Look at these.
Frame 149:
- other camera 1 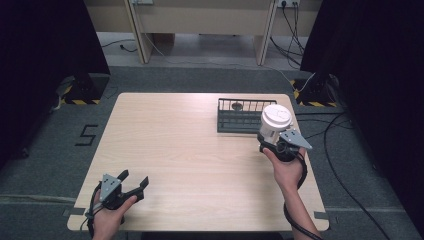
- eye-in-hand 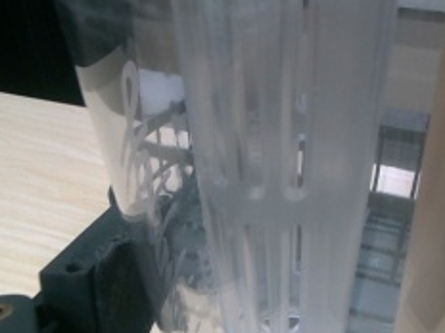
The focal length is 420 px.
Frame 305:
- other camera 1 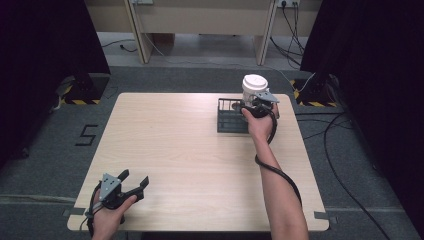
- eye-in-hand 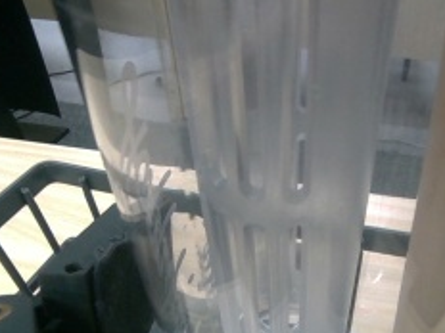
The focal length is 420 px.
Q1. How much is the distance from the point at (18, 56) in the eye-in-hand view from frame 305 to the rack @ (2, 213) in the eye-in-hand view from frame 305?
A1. 1309 millimetres.

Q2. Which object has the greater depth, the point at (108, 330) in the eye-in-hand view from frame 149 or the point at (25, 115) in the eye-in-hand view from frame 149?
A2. The point at (25, 115) in the eye-in-hand view from frame 149.

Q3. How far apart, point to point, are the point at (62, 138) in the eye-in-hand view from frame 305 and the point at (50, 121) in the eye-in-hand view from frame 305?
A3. 142 millimetres.

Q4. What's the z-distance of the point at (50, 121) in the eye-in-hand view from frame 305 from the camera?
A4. 1538 millimetres.

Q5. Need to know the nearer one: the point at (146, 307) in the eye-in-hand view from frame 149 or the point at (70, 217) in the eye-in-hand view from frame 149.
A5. The point at (146, 307) in the eye-in-hand view from frame 149.

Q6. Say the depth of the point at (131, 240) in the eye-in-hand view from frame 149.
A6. 81 millimetres.

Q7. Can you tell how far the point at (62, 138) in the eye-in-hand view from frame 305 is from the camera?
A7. 1435 millimetres.

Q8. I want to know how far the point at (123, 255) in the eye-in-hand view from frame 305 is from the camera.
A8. 78 millimetres.

